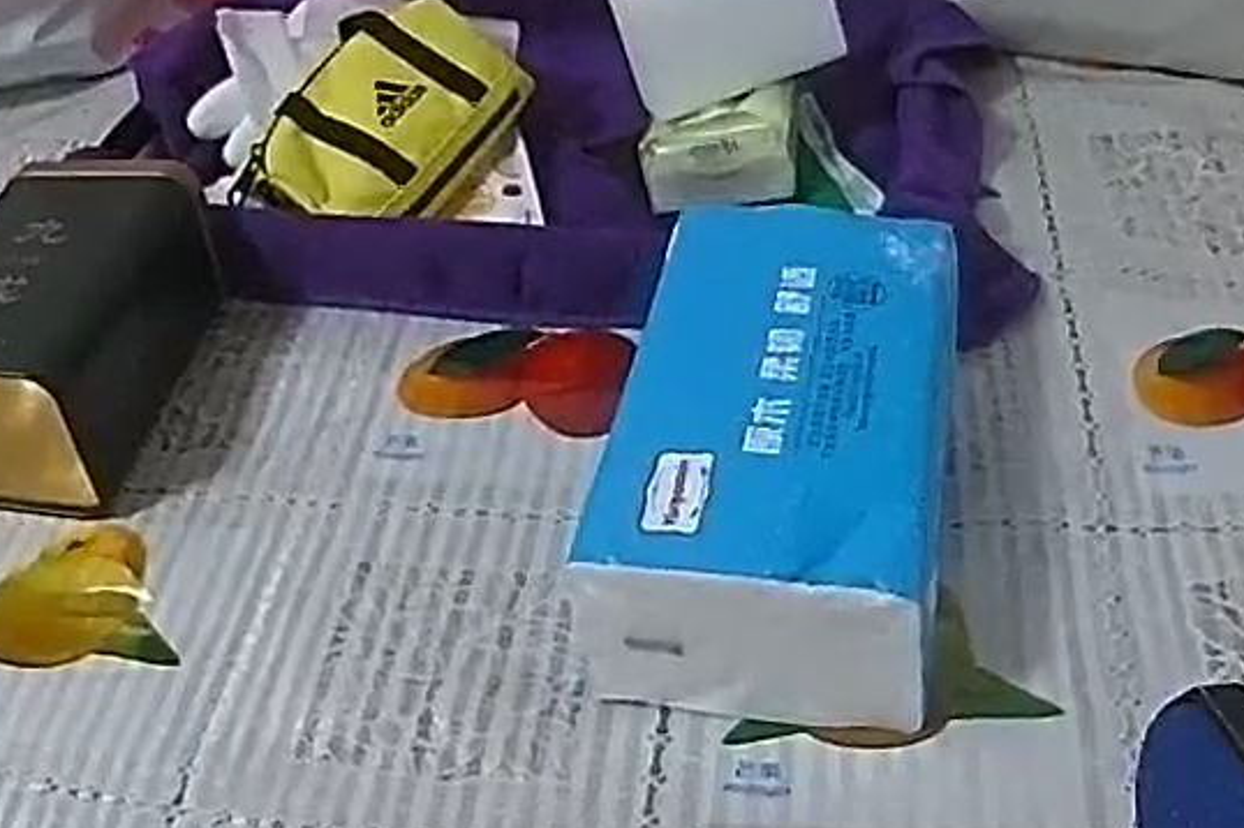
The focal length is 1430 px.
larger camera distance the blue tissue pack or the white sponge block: white sponge block
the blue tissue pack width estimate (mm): 87
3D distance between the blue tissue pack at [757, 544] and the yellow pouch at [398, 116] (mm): 263
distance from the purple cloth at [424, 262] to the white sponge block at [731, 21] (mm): 150
